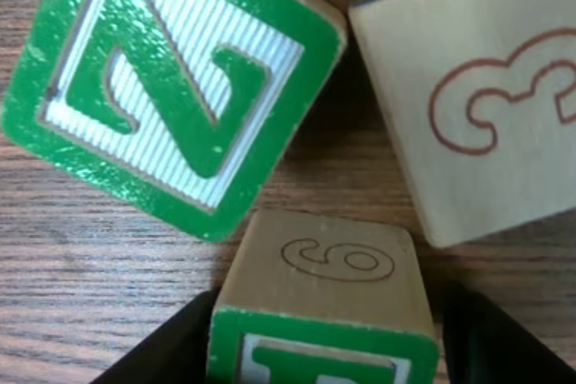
**Question:** Suppose the green-faced cube at x=180, y=56 and the pale whitish block at x=504, y=42 swapped spots. In the image, which side of the pale whitish block at x=504, y=42 would the green-faced cube at x=180, y=56 then be on: right or left?
**Answer:** right

**Question:** Split the photo with one vertical cut so the pale whitish block at x=504, y=42 and the green-faced cube at x=180, y=56 land in different parts: is the green-faced cube at x=180, y=56 in the left or right part?
**Answer:** left

